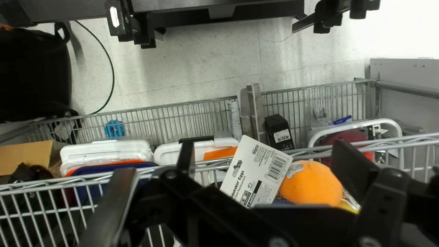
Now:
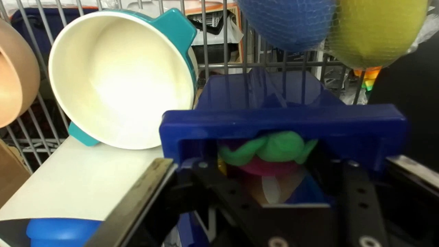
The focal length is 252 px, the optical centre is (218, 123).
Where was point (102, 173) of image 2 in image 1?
out of view
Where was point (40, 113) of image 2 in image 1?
out of view
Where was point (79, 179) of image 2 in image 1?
out of view
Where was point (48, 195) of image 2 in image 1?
out of view
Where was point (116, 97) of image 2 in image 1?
out of view
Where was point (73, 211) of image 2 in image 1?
out of view
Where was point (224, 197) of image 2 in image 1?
on the gripper
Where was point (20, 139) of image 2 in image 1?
out of view
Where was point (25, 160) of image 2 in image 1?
out of view
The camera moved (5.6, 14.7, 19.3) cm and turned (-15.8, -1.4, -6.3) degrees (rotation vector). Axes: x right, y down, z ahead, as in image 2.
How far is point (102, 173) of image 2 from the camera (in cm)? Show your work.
Same point in image 1: out of view, so can't triangulate
Depth ~ 22.5 cm
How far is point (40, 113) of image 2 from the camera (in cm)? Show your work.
Same point in image 1: out of view, so can't triangulate
Depth ~ 31.0 cm
